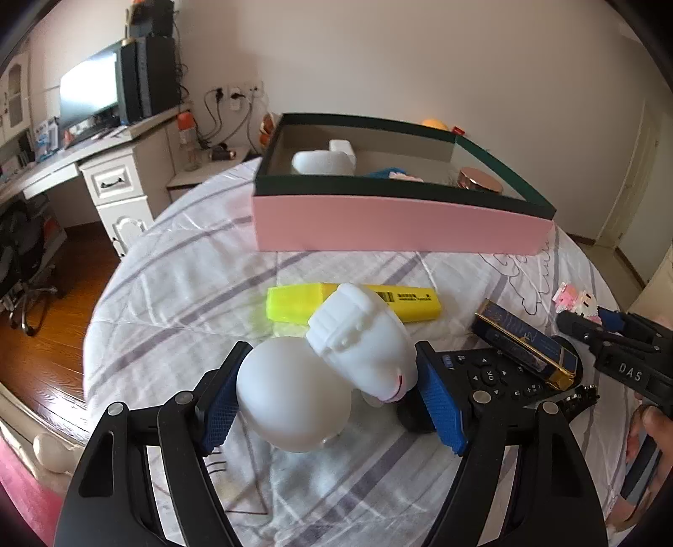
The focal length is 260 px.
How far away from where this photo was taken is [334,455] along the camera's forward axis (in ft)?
0.305

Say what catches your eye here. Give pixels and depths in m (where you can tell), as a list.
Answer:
- desk [105,168]
- rose-gold lid [480,179]: 0.192 m
- black remote [488,375]: 0.113 m
- yellow highlighter [295,301]: 0.137 m

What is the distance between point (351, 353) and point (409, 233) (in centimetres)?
13.1

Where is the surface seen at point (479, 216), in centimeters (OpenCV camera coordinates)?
(11.8, -4.8, 17.7)

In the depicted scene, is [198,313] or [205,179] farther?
[205,179]

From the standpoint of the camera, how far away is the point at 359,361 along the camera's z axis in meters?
0.079

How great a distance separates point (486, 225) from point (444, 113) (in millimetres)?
1283

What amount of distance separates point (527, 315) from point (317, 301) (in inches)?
6.34

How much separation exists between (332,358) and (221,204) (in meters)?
0.201

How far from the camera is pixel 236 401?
0.086 meters

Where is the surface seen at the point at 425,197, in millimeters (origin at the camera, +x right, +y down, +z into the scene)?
(66, -55, 166)

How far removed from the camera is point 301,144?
0.330 m

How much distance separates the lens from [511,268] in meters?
0.194

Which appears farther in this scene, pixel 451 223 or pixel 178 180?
pixel 178 180

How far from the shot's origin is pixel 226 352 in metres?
0.124

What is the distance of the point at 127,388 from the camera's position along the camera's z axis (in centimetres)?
9.8

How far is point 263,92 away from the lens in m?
0.948
